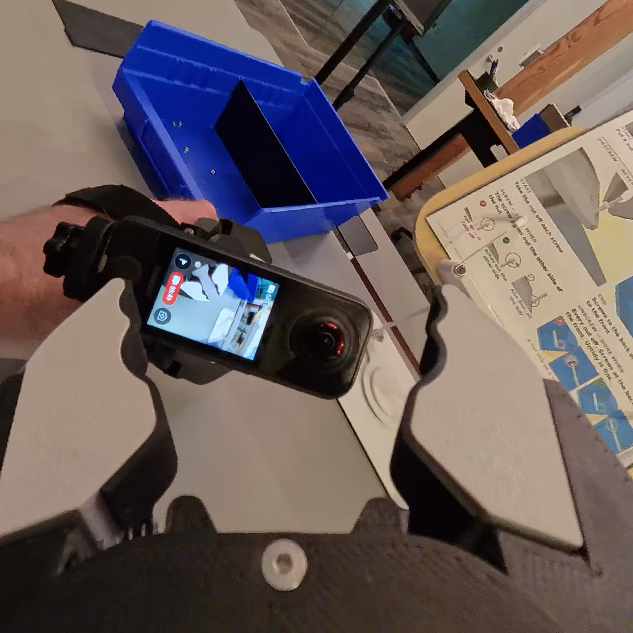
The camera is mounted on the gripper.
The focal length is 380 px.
1. Can you tell me which is farther away, the point at (27, 171) or the point at (497, 561)?
The point at (27, 171) is further.
2. Length of the straight line joining the point at (497, 561) and the point at (361, 31)?
Looks like 210.2 centimetres.
3. For my depth test, please say which of the point at (361, 31) and the point at (512, 211) is the farther object.
The point at (361, 31) is more distant.
